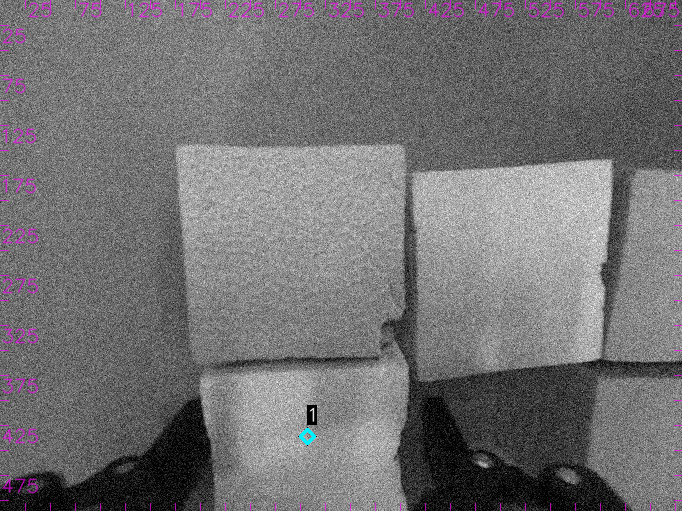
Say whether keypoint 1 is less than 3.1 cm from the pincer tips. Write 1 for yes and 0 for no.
0

